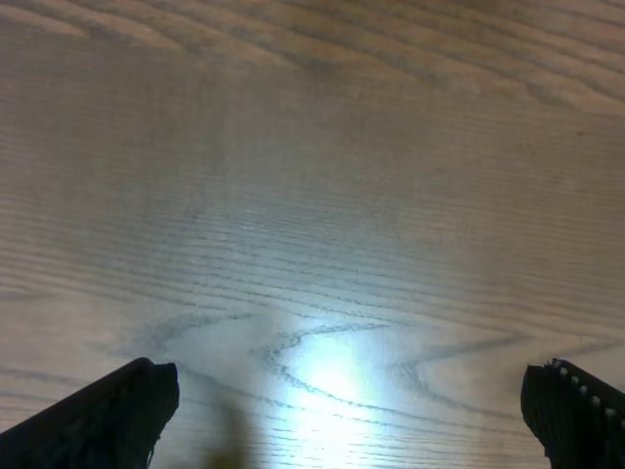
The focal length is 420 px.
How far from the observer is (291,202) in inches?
12.17

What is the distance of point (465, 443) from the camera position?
35.0 centimetres

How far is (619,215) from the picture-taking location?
307 mm

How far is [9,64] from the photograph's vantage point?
11.52 inches

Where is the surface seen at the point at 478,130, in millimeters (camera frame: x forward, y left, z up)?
(296, -120, 75)

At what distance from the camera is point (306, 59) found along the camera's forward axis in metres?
0.288

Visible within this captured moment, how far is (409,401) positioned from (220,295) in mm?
176

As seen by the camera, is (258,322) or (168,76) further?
(258,322)

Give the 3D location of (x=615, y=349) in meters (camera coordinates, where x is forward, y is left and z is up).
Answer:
(0.330, -0.255, -0.097)

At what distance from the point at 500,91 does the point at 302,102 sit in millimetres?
141

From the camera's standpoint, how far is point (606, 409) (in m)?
0.067

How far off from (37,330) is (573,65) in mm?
438

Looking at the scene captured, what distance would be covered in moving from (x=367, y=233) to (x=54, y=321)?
24.1 centimetres

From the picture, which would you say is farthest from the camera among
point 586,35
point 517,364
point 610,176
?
point 517,364

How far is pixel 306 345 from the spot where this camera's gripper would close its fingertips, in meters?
0.244

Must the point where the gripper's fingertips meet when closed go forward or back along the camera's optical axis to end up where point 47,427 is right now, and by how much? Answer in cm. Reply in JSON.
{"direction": "back", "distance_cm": 2.8}

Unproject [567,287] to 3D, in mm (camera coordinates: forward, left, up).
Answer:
(320, -204, -42)

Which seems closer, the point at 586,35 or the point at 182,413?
the point at 586,35

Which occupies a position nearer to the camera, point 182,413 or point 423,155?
point 423,155

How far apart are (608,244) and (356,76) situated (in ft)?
0.775

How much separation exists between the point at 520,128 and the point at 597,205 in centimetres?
8.8

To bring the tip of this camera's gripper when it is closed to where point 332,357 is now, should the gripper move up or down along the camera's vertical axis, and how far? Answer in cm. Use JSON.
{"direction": "down", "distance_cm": 6.3}

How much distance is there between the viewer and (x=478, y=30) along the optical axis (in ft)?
0.926

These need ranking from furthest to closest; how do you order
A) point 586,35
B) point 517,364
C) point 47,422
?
point 517,364
point 586,35
point 47,422

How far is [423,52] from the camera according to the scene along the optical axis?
286 mm

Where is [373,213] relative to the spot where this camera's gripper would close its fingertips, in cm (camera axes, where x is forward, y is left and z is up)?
(21.5, -3.7, 5.0)

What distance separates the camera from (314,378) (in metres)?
0.338
